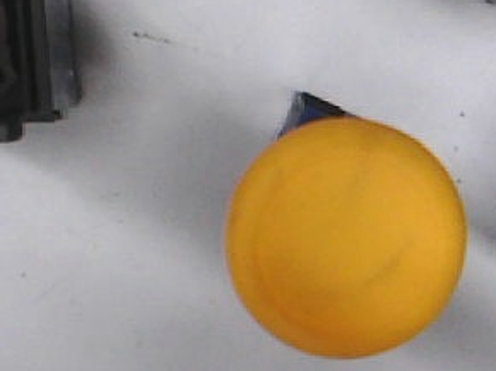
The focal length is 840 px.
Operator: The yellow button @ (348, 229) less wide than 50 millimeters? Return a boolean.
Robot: true
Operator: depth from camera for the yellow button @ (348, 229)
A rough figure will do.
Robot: I'd estimate 13 centimeters.
